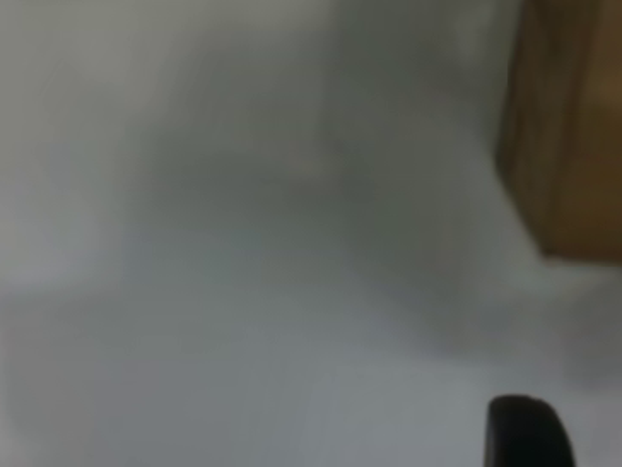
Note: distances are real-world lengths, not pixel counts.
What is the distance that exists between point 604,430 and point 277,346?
4.8 centimetres

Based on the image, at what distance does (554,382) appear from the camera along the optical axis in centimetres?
14.3

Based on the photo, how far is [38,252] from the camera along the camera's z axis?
0.134 m

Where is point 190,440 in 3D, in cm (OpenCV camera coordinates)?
(-1.6, 2.8, 14.4)

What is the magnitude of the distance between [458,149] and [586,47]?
0.096 feet

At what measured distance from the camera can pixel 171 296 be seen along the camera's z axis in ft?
0.449

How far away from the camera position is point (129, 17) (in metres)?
0.124

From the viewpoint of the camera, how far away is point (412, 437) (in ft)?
0.476

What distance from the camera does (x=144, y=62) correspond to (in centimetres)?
12.6

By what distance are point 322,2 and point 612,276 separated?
5.4 centimetres

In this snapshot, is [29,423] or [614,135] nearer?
[614,135]

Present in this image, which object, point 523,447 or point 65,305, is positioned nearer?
point 523,447

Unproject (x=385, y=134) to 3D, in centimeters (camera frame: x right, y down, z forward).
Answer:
(0.9, -1.2, 13.1)

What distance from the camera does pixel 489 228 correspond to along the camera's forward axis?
0.135 m

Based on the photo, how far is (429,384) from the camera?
0.467 ft

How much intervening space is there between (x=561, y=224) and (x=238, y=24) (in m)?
0.045

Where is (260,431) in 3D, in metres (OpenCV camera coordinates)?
(-0.007, 0.027, 0.144)

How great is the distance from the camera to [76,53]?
4.95 inches

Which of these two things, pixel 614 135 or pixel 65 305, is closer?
pixel 614 135

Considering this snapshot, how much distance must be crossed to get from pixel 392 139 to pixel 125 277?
39 millimetres
